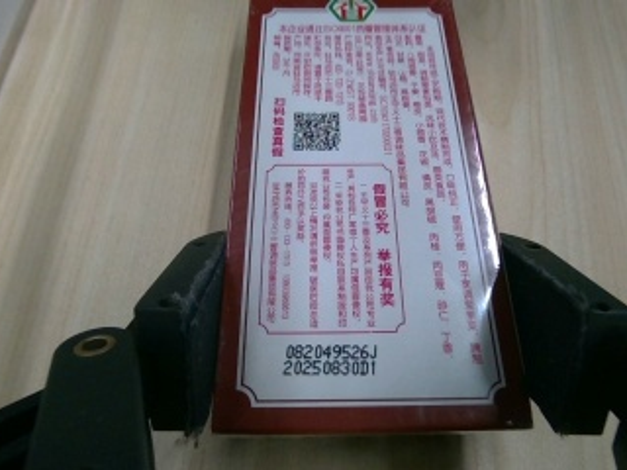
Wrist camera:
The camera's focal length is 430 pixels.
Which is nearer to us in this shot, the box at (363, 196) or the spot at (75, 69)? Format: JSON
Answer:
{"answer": "box at (363, 196)"}
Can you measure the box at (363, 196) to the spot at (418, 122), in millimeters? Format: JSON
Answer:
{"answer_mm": 22}
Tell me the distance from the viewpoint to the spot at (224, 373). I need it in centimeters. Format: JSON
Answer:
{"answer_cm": 7.2}
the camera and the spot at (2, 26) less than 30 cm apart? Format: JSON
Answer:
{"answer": true}
